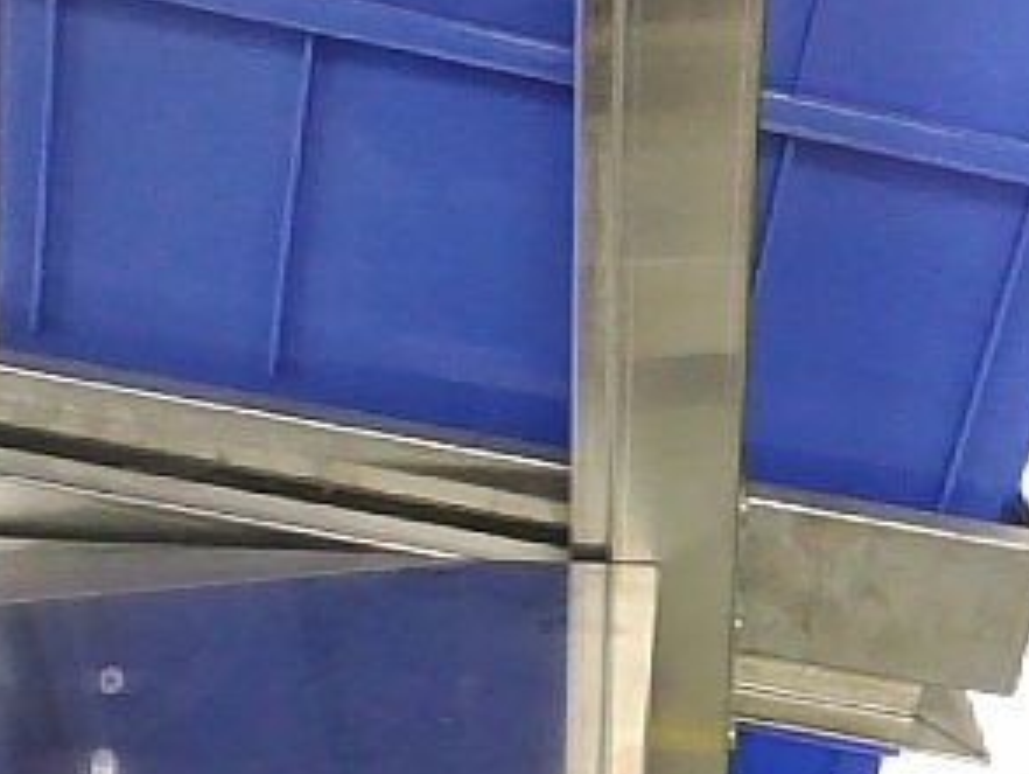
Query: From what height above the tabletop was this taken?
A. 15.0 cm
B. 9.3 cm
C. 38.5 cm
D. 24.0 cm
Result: D.
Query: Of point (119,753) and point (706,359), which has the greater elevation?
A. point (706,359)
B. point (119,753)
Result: A.
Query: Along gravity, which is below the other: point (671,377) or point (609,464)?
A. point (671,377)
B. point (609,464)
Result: B.
